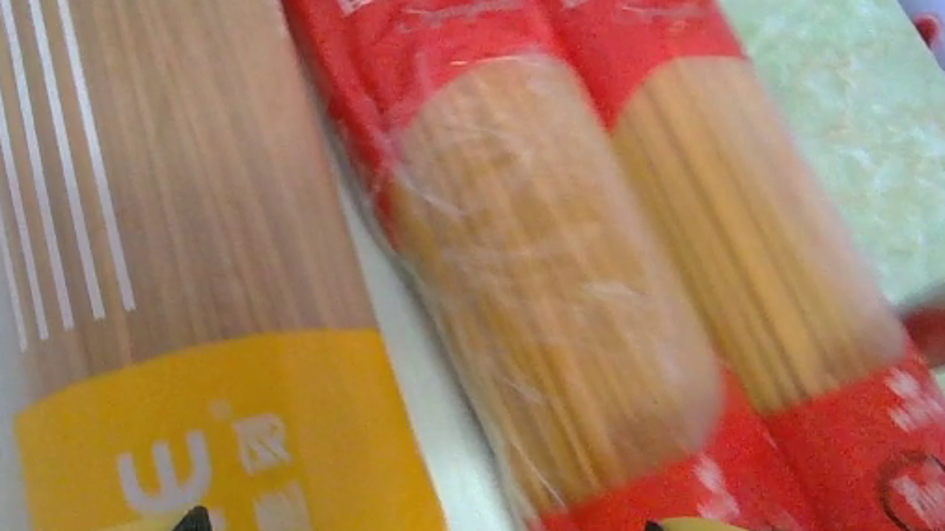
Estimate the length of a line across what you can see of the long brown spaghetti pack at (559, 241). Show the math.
Physical size: about 6.2 cm
Opposite edges: (426, 301), (637, 207)
Size in pixels = sqrt((637 - 426)^2 + (301 - 207)^2) = 231 px
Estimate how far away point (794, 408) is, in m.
0.20
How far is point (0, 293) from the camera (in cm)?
16.2
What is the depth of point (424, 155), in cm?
19.0
